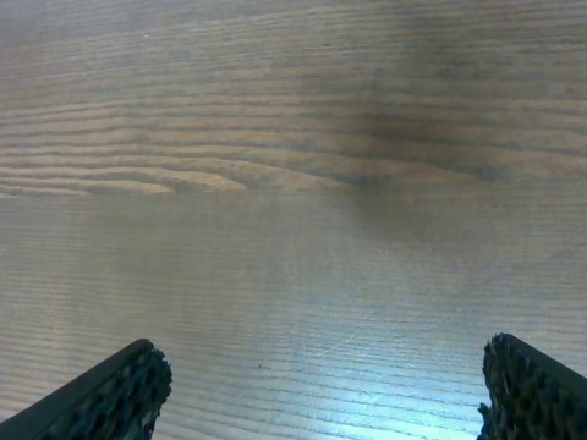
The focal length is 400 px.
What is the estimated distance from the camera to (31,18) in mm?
380

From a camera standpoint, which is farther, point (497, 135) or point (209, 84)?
point (209, 84)

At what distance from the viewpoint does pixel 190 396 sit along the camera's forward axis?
0.29 meters

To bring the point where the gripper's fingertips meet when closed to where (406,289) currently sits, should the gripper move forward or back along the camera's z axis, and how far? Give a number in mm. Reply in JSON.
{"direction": "forward", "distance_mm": 159}

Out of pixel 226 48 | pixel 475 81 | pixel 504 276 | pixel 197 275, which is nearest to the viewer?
pixel 504 276

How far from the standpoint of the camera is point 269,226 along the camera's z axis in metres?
0.29

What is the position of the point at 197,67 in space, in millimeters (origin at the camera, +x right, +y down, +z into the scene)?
(-76, -121, 323)

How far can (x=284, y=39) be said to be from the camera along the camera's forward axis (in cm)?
30.5

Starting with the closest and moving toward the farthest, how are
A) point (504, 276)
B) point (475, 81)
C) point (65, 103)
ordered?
1. point (504, 276)
2. point (475, 81)
3. point (65, 103)

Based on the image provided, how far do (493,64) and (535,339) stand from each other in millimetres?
181

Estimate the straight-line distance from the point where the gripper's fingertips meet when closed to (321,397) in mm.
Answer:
185

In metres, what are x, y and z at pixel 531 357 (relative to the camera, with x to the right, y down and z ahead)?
(0.047, 0.027, 0.074)

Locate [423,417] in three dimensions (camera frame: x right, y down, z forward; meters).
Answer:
(0.081, 0.123, 0.241)

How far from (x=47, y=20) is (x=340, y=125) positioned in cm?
29.5

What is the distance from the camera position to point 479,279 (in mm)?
242

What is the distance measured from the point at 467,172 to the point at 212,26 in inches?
9.06

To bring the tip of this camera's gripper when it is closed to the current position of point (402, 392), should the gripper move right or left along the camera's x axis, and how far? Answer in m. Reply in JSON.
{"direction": "right", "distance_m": 0.063}

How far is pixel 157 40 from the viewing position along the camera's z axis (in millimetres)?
337

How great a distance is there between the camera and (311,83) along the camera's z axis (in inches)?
11.55

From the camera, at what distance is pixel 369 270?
26.3cm

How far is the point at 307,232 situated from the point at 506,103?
0.522 ft

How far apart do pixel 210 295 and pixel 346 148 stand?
14.3 centimetres

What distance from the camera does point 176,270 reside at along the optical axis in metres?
0.30

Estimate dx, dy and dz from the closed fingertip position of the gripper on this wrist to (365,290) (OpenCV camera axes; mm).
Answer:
(41, 13, 167)

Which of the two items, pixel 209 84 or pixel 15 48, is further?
pixel 15 48

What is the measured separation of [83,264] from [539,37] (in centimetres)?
37.3

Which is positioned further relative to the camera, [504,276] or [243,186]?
[243,186]
